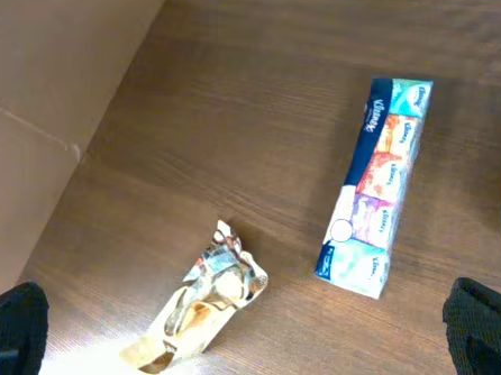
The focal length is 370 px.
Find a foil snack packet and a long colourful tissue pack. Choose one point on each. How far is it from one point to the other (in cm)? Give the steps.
Foil snack packet: pixel (226, 280), depth ≈ 44.9 cm
Long colourful tissue pack: pixel (354, 261), depth ≈ 40.1 cm
Difference across the image ≈ 15.0 cm
Depth difference = 44.9 − 40.1 = 4.8 cm
Total distance = √(difference across the image² + depth difference²) = √(15.0² + 4.8²) = 15.7 cm
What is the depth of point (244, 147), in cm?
56.7
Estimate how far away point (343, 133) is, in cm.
52.5
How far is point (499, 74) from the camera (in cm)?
48.5
